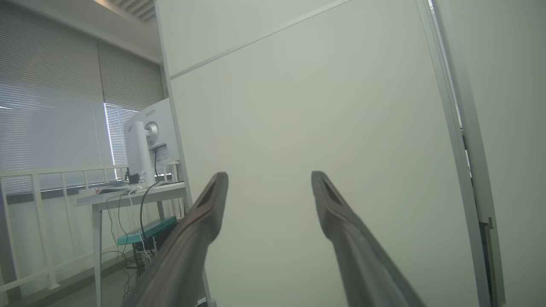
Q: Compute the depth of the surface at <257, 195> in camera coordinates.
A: about 81 centimeters
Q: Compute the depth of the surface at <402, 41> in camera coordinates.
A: about 61 centimeters
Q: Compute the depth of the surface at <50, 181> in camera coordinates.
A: about 175 centimeters
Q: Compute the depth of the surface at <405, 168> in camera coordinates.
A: about 64 centimeters
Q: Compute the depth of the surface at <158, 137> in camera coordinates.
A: about 116 centimeters
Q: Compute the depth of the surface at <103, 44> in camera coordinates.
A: about 237 centimeters
